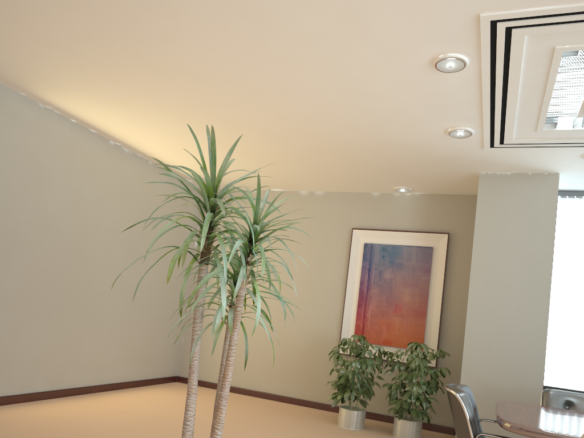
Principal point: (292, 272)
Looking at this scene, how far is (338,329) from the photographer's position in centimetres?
691

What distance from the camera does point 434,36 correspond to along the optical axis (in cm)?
312

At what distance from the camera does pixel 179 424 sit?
5.09m

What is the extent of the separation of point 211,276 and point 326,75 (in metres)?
2.32

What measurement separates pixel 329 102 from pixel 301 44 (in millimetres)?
888

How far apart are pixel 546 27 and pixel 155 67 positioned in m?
2.78

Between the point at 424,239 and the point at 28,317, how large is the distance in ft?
15.6

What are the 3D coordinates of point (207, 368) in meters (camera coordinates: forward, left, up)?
(7.57, 1.27, -1.45)

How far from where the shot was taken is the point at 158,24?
11.0 feet

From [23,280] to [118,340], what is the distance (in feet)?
5.45

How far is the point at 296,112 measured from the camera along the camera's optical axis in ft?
14.9

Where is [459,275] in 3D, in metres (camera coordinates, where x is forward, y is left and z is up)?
(6.42, -2.14, -0.04)

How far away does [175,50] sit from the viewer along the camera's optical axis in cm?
368

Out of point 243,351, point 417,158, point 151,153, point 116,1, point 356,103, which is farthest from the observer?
point 243,351

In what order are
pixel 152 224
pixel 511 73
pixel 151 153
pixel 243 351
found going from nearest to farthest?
pixel 511 73, pixel 151 153, pixel 152 224, pixel 243 351

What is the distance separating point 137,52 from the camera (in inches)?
149

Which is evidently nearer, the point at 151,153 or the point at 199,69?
the point at 199,69

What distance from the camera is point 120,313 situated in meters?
6.46

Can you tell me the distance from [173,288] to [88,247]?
1808mm

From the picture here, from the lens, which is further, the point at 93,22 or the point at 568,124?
the point at 568,124

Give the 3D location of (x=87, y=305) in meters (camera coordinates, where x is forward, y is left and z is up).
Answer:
(5.92, 2.41, -0.39)

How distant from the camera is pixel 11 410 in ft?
15.8

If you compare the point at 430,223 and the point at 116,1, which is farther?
the point at 430,223
